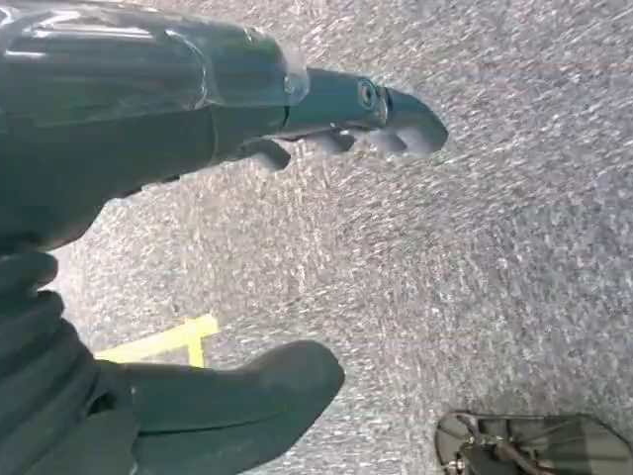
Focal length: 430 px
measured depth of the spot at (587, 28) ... 367 millimetres
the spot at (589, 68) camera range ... 365 millimetres
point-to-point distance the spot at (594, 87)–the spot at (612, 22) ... 57 millimetres
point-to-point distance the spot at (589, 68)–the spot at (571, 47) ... 28 millimetres
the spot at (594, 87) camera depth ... 362 millimetres
